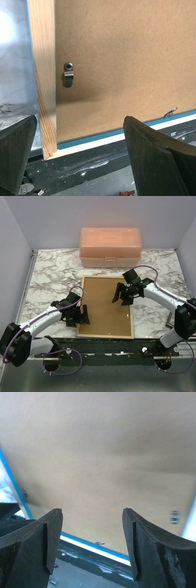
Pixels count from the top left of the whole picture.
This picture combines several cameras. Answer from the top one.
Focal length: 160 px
Q1. Does the end effector have to travel left to line up with the board at (131, 61)? Reply YES or NO.
A1. NO

Q2. Looking at the image, how far left or right of the fingertips is the metal clip at (69, 74)?
A2. 9mm to the left

Q3. In the approach direction, what's the distance between the fingertips and the metal clip at (69, 74)?
A3. 20mm

Q4. How far in front of the tool tip does the board at (131, 61) sit along the approach axis, ignoring sideways offset?
A4. 46mm

